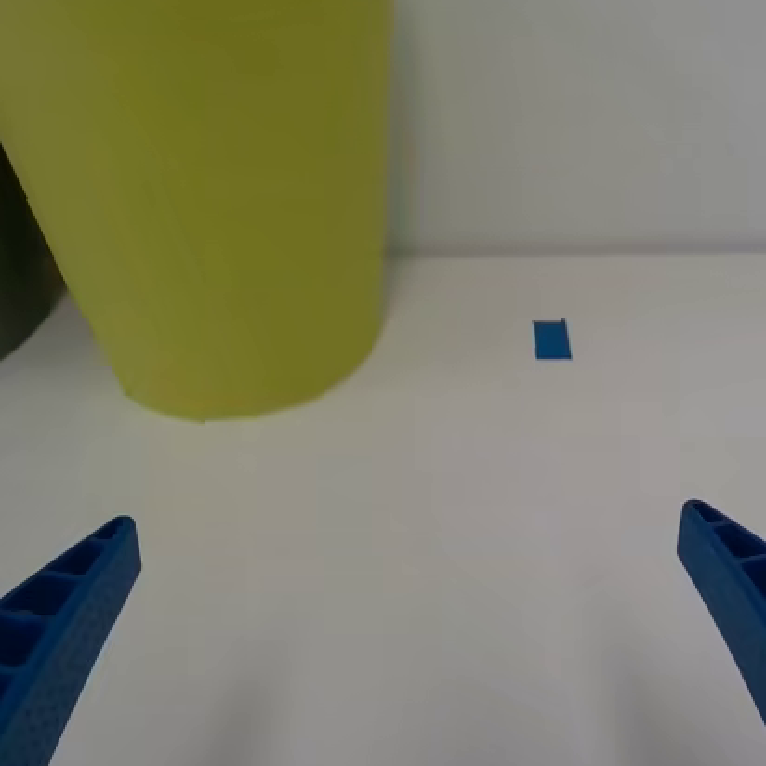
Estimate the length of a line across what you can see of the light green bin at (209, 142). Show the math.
Actual span ≈ 16.1 cm
Edges: (4, 146), (385, 146)
Apparent span = 385 − 4 = 381 px
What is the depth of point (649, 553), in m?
0.279
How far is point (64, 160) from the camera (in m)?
0.279
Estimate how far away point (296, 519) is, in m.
0.301
